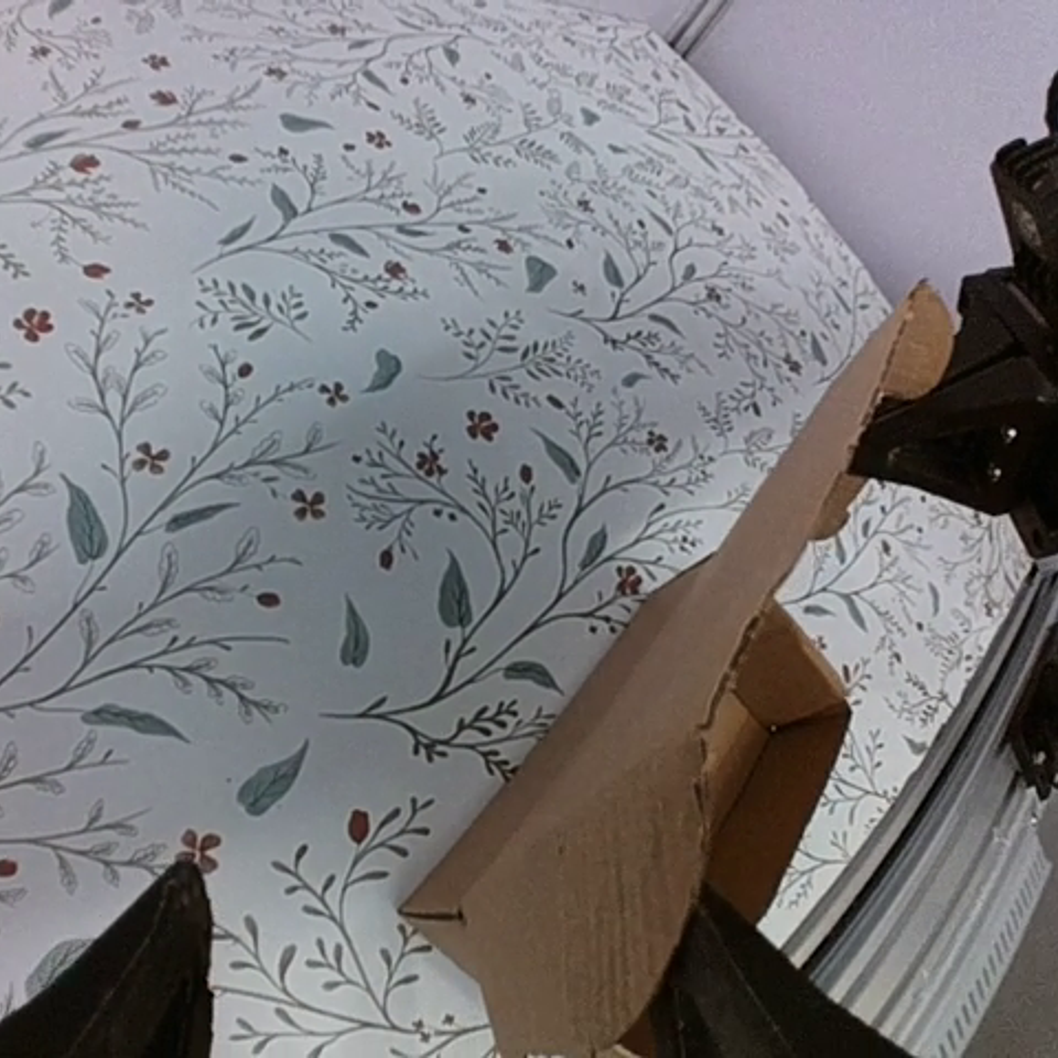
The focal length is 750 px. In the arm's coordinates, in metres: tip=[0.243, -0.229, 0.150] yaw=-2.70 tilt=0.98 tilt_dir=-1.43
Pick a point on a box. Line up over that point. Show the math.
Box: at (679, 776)
Going straight down, the gripper lands at: (243, 887)
Offset right in the image ≈ 0.022 m
Offset up in the image ≈ 0.015 m
Image right, in the arm's axes = (cos(yaw), sin(yaw)) = (cos(-2.70), sin(-2.70)) = (-0.904, -0.427)
Image up, in the arm's axes = (-sin(yaw), cos(yaw)) = (0.427, -0.904)
Move = offset right · image right + offset up · image up = 0.022 · (-0.904, -0.427) + 0.015 · (0.427, -0.904) = (-0.013, -0.023) m
New position = tip + move = (0.243, -0.229) + (-0.013, -0.023) = (0.230, -0.252) m
Length of the move = √((-0.013)² + (-0.023)²) = 0.026 m
Lined up to begin with (within 0.02 m)? 0.026 ≥ 0.02, so no
